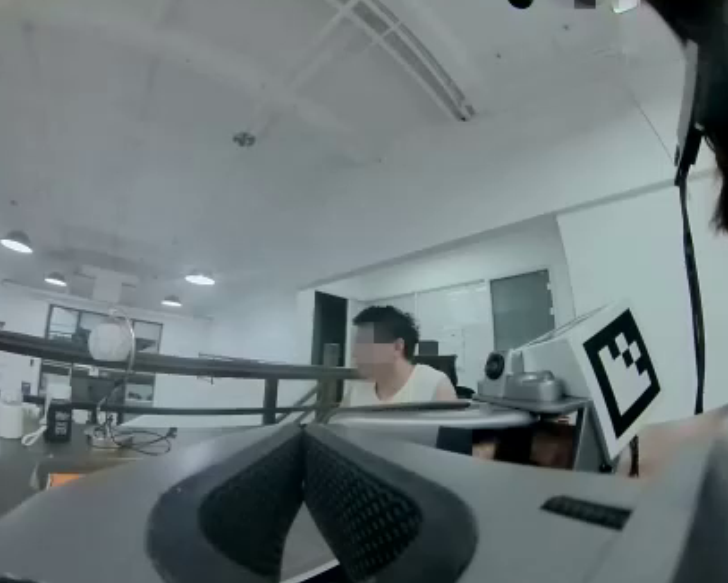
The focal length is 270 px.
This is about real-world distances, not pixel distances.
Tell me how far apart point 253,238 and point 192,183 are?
1.497 metres

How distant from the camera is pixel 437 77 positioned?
1.982m

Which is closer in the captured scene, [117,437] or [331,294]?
[117,437]

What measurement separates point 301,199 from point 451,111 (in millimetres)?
2295

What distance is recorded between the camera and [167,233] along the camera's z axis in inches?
153.90

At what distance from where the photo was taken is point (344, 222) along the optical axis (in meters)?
3.320

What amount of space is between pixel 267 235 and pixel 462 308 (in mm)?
3347

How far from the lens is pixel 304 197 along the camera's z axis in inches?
147.25

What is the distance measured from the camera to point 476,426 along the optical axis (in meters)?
0.113

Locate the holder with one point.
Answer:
[61,476]

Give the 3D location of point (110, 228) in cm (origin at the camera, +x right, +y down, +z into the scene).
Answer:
(-446.6, -118.9, 343.8)

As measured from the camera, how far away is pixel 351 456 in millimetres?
80

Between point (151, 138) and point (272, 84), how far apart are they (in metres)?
1.667

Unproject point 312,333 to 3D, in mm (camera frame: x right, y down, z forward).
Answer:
(-833, 693, 4312)

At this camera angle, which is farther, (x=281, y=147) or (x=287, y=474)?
(x=281, y=147)

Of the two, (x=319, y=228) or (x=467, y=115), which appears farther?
(x=319, y=228)

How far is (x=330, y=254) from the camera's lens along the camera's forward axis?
3392mm

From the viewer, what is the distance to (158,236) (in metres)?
3.944
